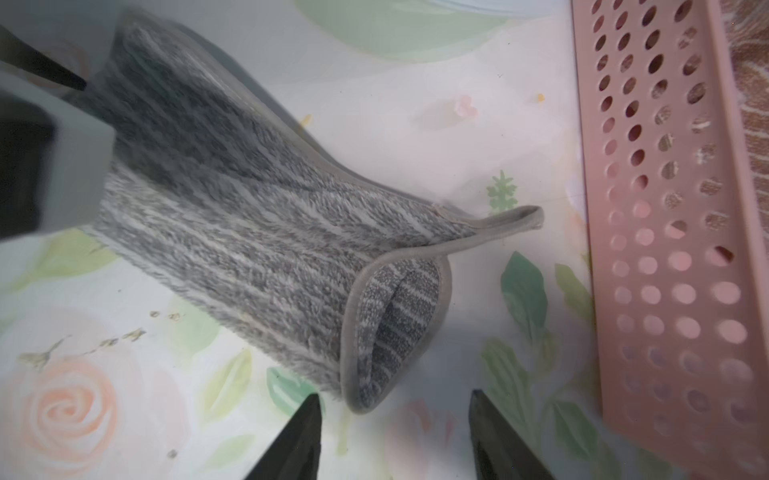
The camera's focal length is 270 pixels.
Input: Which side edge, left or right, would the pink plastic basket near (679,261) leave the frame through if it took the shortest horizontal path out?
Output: Right
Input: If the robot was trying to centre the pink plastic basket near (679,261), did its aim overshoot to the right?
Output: No
